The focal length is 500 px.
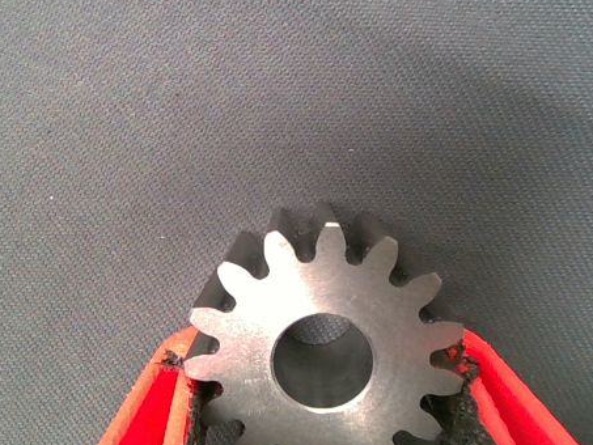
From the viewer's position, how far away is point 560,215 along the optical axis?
10.3 cm

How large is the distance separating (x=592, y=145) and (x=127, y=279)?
0.098 metres

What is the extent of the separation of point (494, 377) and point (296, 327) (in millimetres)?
36

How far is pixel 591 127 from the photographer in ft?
0.330

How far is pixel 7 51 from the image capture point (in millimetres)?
96

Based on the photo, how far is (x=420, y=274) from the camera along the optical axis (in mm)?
76

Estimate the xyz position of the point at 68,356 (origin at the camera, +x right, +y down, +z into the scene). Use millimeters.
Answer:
(-48, 28, 105)

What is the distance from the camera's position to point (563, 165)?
0.102 meters

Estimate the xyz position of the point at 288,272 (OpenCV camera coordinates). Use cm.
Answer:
(-0.1, 0.7, 7.3)

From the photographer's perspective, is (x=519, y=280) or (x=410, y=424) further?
(x=519, y=280)

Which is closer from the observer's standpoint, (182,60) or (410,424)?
(410,424)

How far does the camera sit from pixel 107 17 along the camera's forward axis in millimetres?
96

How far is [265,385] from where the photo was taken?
7.5 centimetres

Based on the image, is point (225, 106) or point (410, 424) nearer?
point (410, 424)

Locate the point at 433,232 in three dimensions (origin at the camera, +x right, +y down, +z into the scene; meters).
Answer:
(0.028, 0.002, 0.102)

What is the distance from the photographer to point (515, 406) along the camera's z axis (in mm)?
71

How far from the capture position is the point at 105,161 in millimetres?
100

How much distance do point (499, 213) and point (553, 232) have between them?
1.2 centimetres

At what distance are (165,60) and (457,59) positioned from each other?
5.7cm

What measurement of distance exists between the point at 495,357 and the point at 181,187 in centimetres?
6.4

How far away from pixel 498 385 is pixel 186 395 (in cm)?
4.5
